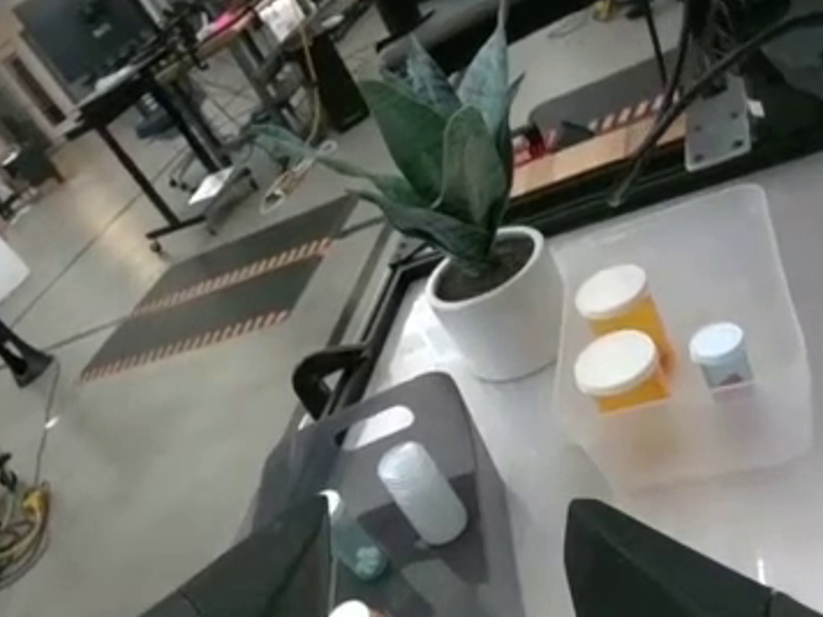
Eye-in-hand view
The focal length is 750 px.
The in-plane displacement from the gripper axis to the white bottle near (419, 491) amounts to 10 millimetres to the right and 148 millimetres down.
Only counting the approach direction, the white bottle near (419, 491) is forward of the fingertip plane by 302 millimetres.
